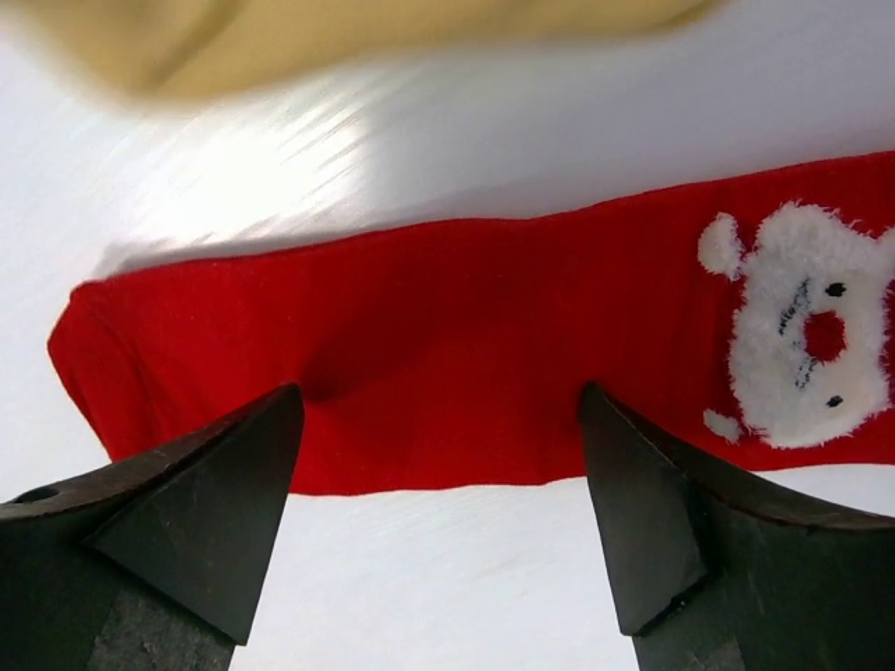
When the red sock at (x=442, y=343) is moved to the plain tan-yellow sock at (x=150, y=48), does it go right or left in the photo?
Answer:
Left
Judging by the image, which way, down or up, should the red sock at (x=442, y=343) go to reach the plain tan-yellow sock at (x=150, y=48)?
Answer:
Up
